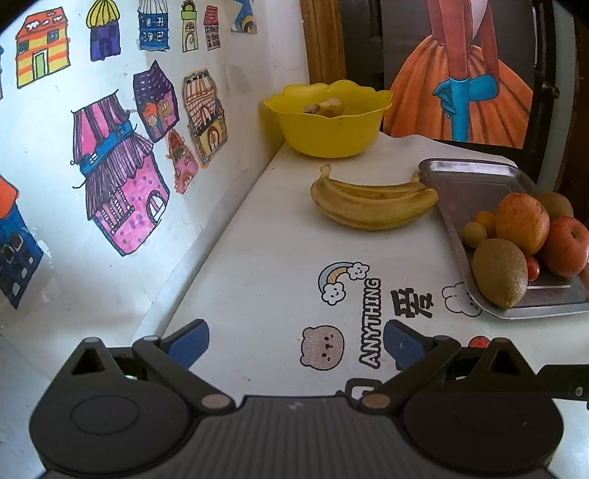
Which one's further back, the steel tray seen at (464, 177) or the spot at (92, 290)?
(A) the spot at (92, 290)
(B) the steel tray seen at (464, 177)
B
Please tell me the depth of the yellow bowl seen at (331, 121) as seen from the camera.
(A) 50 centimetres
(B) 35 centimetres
B
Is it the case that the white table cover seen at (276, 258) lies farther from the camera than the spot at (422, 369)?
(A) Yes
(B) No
A
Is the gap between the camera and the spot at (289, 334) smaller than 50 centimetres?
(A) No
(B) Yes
B
